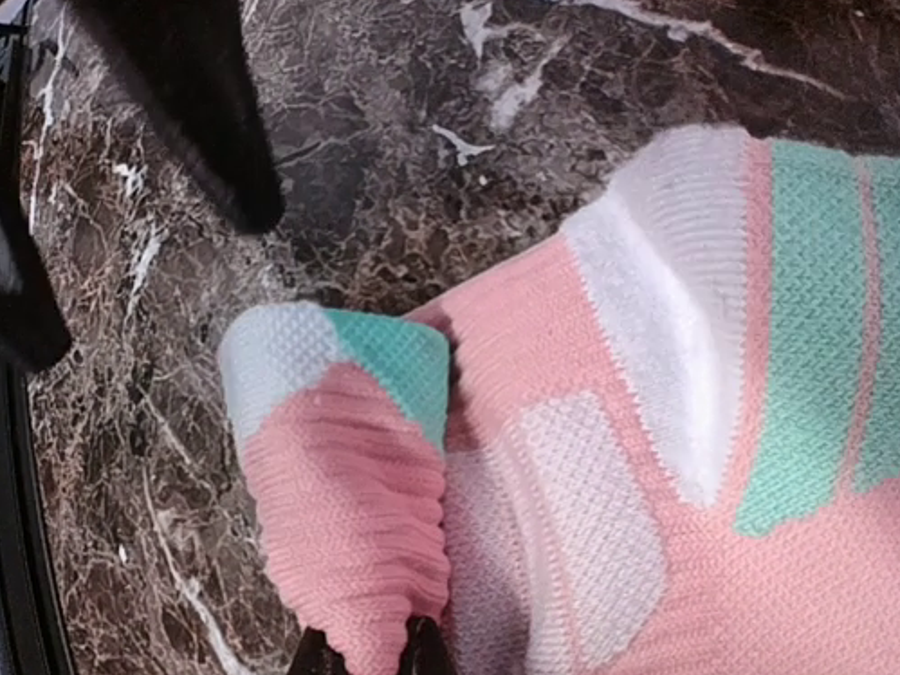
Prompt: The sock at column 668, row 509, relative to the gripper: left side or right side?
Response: Hmm, right.

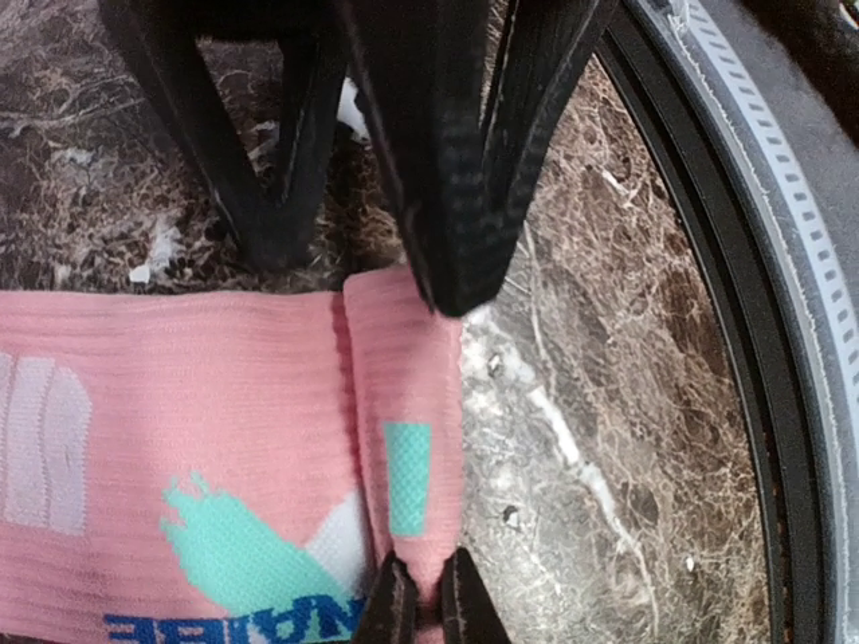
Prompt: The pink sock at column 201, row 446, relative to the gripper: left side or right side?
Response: Hmm, left.

